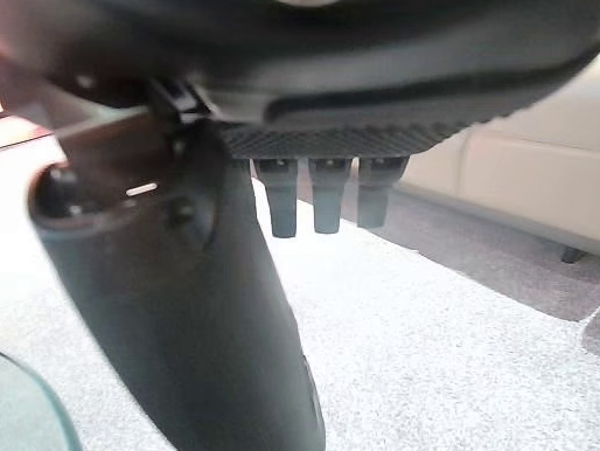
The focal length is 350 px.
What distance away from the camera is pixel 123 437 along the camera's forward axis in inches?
20.13

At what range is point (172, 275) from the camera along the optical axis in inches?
2.38

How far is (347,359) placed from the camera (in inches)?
22.64

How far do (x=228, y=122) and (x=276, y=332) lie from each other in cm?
4.4

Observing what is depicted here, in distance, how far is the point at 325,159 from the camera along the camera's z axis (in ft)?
0.320

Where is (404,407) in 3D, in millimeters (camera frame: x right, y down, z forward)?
(150, 261, 489)

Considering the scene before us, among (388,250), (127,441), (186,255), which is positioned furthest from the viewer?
(388,250)

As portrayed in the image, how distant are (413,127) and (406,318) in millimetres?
622

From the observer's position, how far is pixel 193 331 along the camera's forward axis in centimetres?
6.5

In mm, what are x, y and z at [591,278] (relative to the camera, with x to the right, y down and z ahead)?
(529, 97, 637)

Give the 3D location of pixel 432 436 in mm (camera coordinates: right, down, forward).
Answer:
(176, 280, 449)

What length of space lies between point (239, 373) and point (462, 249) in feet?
2.599

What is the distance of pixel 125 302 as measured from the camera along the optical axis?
6.1cm

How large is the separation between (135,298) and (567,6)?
2.95 inches

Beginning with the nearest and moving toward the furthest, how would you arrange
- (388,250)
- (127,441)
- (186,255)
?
(186,255) < (127,441) < (388,250)

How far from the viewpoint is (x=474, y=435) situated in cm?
44.2

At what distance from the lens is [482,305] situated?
0.627 m

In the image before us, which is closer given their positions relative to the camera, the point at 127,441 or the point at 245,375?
the point at 245,375

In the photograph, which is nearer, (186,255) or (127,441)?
(186,255)

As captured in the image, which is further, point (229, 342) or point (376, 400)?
point (376, 400)

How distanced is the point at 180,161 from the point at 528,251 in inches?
32.84

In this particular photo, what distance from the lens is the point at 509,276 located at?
2.232ft

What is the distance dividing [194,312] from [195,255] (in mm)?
11
